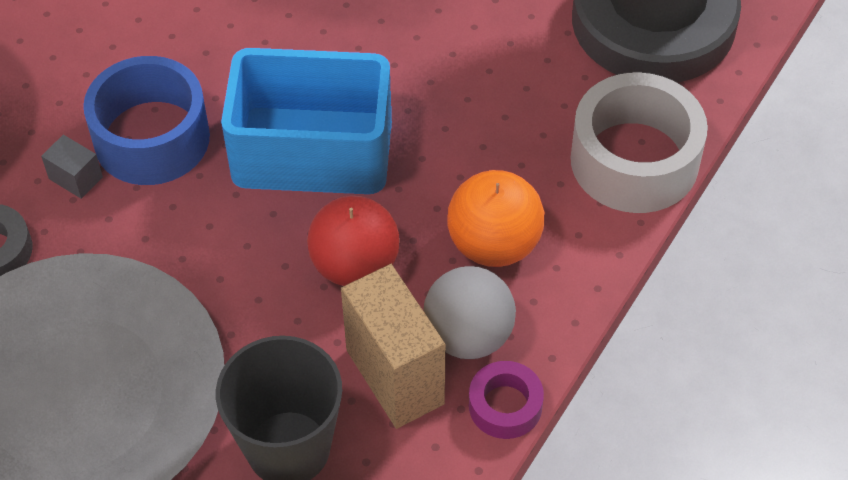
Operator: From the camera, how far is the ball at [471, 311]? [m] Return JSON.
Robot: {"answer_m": 1.11}
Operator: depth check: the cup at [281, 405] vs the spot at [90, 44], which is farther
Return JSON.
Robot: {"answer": "spot at [90, 44]"}
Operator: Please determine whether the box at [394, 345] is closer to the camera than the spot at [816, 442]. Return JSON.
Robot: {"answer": true}
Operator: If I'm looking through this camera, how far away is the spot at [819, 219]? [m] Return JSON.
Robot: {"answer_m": 2.30}
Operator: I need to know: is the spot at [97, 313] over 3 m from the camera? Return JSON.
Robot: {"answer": false}
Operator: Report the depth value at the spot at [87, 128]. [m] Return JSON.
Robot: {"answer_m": 1.28}
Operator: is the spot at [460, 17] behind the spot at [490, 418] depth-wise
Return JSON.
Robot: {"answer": true}
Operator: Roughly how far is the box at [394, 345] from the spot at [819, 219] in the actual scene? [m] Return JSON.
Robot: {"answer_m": 1.37}
